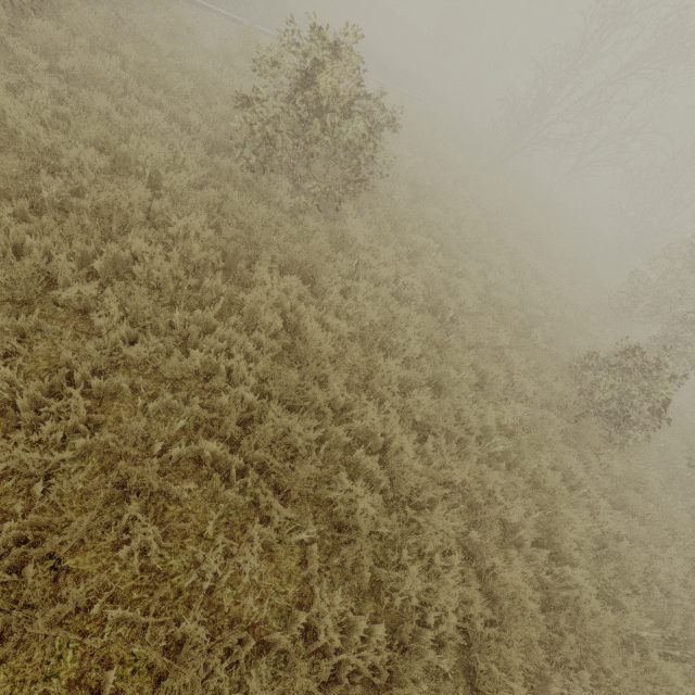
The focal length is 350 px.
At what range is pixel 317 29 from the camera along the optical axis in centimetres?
602

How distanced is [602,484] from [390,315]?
17.4 ft

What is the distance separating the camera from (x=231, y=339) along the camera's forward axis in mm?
4629

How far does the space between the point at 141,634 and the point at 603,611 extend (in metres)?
5.68

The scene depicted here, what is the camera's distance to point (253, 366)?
4285 millimetres

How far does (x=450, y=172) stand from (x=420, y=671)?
15.9 metres

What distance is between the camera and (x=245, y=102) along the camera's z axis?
6832 millimetres

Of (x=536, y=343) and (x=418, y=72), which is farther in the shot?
(x=418, y=72)

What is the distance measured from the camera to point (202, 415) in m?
3.99

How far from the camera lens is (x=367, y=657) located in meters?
3.28

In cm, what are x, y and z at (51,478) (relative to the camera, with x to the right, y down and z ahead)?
(-259, 115, 304)

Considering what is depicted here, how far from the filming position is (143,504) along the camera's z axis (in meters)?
3.11

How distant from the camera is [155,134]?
6.24 metres

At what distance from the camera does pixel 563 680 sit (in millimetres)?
4246

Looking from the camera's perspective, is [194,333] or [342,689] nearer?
[342,689]

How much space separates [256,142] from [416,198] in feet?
19.7

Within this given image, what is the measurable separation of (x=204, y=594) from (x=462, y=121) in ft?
94.2

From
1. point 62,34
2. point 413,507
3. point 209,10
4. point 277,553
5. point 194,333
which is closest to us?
point 277,553

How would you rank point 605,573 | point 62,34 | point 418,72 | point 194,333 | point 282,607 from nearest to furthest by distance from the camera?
point 282,607 < point 194,333 < point 605,573 < point 62,34 < point 418,72

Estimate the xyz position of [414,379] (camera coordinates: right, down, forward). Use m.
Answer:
(1.10, 0.53, 5.71)

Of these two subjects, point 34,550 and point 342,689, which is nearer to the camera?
point 34,550

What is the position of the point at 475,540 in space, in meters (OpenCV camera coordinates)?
(1.72, 2.59, 4.68)

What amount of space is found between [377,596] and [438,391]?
11.6 feet
